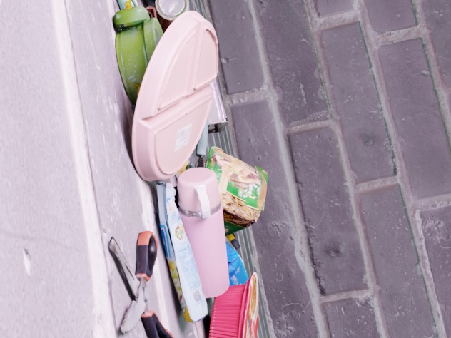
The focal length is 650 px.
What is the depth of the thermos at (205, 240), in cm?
96.7
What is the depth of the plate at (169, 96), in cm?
85.5
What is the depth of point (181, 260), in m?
0.878
